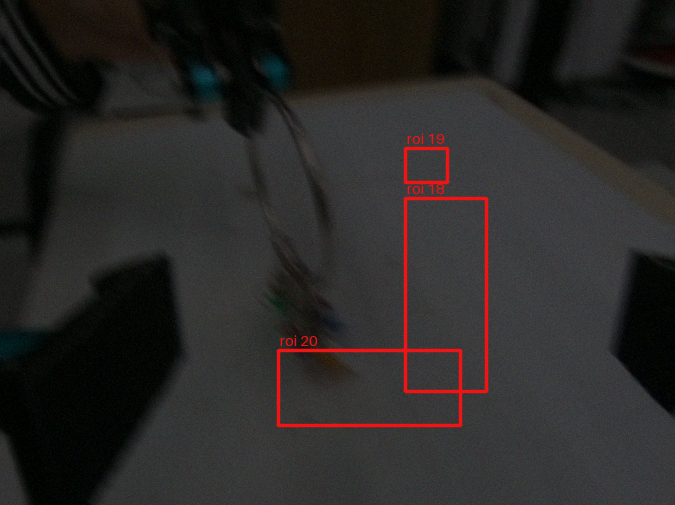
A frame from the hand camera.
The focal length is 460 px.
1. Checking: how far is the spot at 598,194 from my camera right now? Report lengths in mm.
421 mm
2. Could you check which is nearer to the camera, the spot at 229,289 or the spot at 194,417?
The spot at 194,417
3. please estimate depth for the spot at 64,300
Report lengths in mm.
324 mm
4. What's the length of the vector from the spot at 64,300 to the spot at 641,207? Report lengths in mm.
481 mm
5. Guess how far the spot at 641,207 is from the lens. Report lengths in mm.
407 mm
